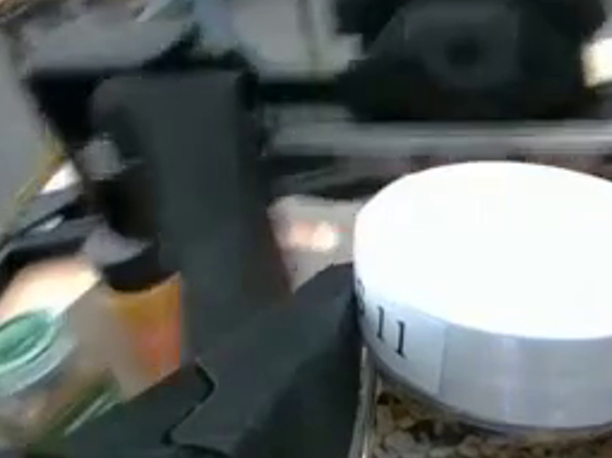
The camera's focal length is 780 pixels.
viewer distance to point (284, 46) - 310.0 cm
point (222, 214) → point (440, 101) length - 5.2 cm
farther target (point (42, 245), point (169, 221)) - point (42, 245)
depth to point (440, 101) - 16.3 cm
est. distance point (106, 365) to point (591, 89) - 30.8 cm
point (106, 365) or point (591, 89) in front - point (591, 89)
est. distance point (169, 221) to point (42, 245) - 54.2 cm
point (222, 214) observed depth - 14.7 cm
